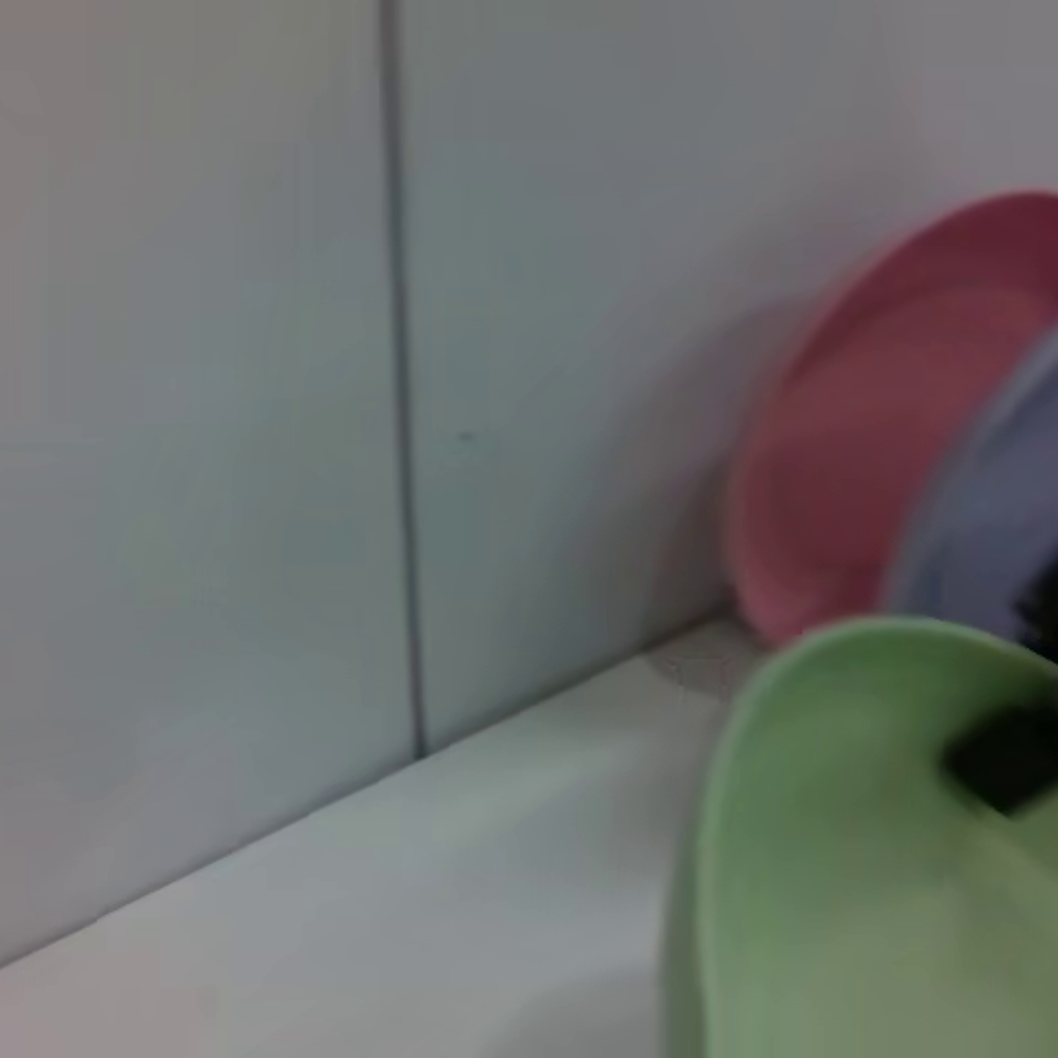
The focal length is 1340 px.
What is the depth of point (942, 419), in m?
0.533
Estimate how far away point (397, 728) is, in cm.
52.4
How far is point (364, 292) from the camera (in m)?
0.418
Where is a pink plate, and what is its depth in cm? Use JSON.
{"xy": [900, 362], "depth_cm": 51.8}
